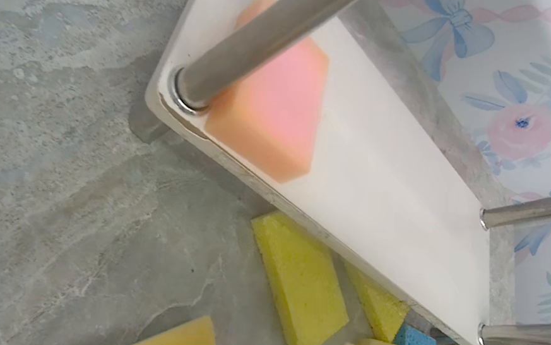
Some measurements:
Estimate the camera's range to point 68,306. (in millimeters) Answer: About 254 mm.
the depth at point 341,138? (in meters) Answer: About 0.378 m from the camera.
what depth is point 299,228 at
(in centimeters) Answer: Its depth is about 38.5 cm.
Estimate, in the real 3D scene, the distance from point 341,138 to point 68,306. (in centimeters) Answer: ~24.3 cm
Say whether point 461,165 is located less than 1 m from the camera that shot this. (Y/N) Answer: Y
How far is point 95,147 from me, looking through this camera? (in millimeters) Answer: The depth is 290 mm.
